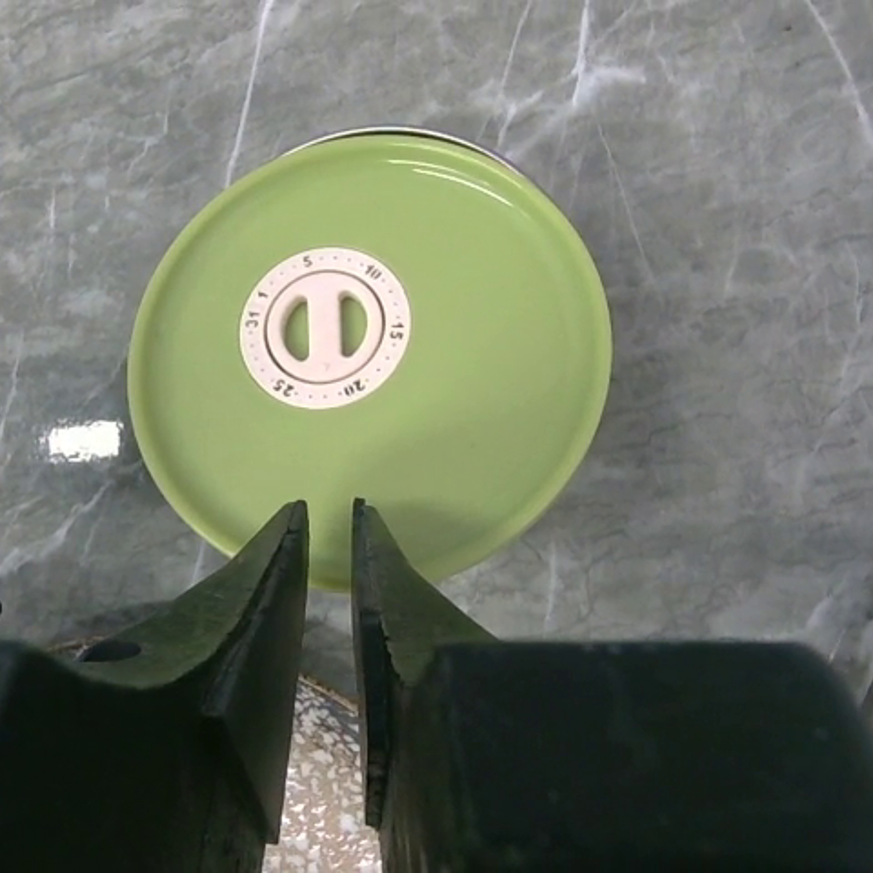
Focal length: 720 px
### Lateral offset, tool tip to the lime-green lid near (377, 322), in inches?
Something like 0.4in to the right.

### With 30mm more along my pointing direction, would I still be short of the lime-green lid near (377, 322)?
Yes.

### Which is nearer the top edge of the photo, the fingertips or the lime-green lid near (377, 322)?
The lime-green lid near (377, 322) is nearer the top of the photo than the fingertips.

